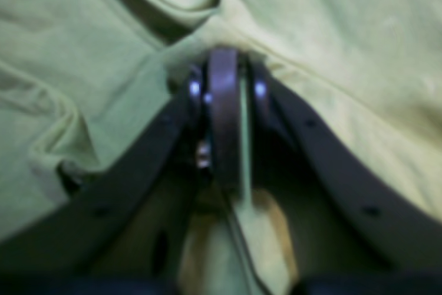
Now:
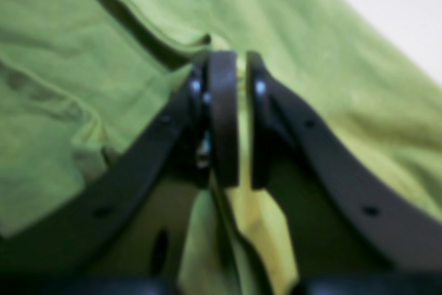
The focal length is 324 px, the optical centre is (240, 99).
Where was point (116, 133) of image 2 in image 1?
[102, 130]
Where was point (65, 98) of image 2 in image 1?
[33, 86]
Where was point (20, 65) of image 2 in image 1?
out of view
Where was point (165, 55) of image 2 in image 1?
[160, 23]
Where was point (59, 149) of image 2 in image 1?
[27, 152]
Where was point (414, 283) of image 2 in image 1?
on the gripper
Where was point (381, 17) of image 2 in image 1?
out of view
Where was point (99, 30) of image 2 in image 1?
out of view
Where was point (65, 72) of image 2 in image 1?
[32, 51]
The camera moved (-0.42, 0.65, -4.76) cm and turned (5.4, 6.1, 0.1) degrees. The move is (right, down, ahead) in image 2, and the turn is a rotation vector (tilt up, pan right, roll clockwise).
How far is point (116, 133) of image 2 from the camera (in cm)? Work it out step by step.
In image 1: (102, 130)
Lens distortion: small
Without the rotation = (102, 130) rotated by (-5.4, -6.1, -0.1) degrees = (57, 164)
Parallax in x = 57 - 116 = -59 px
Pixels from centre = 57 - 240 = -183 px
Depth = (focal length * move right - pixels from centre * move ahead) / parallax = (324 * (-0.42) - (-183) * (-4.76)) / (-59) = (-136.08 - 871.08) / (-59) = -1007.16 / (-59) = 17.1 cm
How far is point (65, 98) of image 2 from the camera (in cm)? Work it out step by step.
In image 1: (33, 86)
Lens distortion: small
Without the rotation = (33, 86) rotated by (-5.4, -6.1, -0.1) degrees = (-20, 117)
Parallax in x = -20 - 65 = -85 px
Pixels from centre = -20 - 240 = -260 px
Depth = (focal length * move right - pixels from centre * move ahead) / parallax = (324 * (-0.42) - (-260) * (-4.76)) / (-85) = (-136.08 - 1237.6) / (-85) = -1373.68 / (-85) = 16.2 cm
